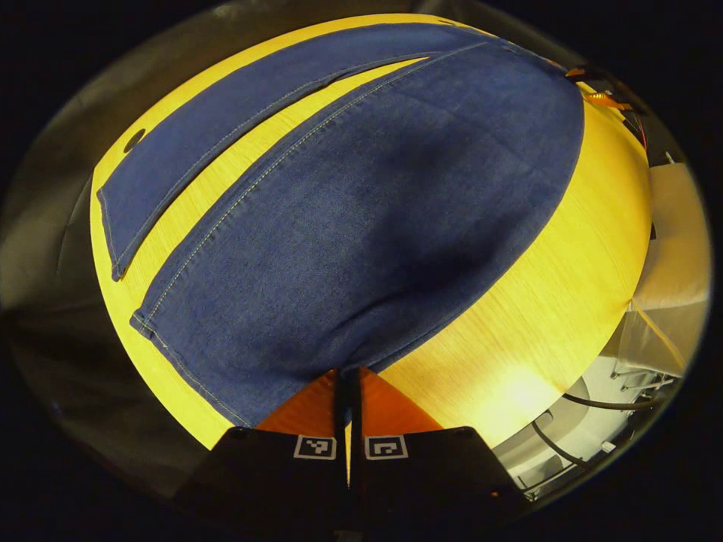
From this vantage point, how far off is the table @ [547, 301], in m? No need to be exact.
approx. 0.11 m

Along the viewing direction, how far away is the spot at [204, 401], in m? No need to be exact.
approx. 0.13 m

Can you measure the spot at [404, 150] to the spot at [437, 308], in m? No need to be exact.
approx. 0.11 m

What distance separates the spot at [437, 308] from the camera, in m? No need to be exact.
approx. 0.12 m

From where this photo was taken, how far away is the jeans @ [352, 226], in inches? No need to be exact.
approx. 5 in

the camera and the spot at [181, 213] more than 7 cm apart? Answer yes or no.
yes

